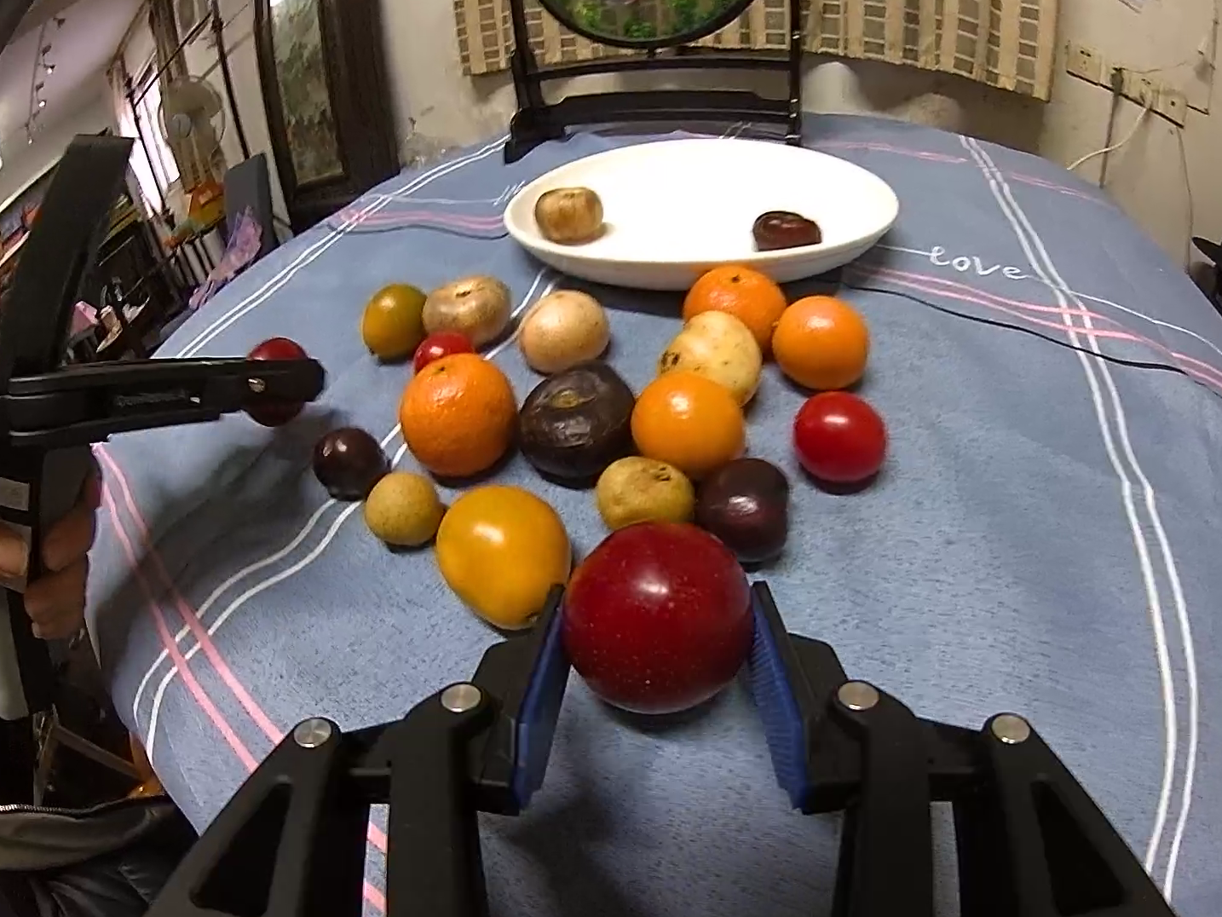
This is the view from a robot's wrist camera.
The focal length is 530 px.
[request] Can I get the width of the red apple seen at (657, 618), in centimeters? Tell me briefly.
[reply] My estimate is 3.8 centimetres.
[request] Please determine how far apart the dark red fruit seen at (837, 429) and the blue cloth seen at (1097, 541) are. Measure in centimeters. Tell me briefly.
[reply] About 11.0 centimetres.
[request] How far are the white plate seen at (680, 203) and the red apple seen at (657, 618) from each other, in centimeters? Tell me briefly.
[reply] About 33.8 centimetres apart.
